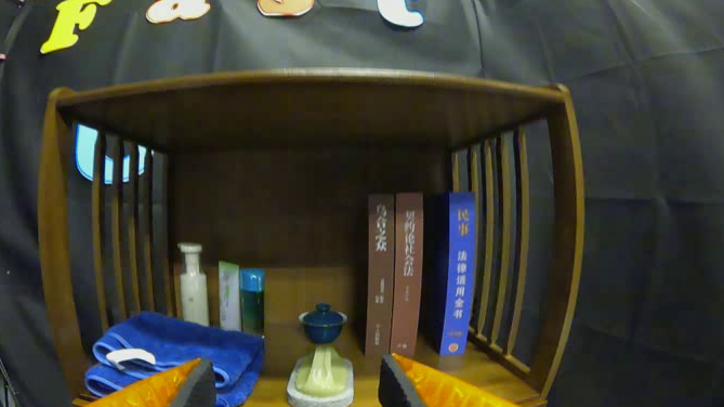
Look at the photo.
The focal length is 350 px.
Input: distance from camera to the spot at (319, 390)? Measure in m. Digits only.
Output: 0.318
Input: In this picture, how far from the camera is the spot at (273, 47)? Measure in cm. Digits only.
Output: 100.2
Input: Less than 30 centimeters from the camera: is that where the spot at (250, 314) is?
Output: no
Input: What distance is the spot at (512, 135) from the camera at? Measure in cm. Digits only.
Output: 49.9
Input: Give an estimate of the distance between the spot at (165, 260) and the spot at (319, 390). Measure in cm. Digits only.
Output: 40.0
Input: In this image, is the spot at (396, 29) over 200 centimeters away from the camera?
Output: no
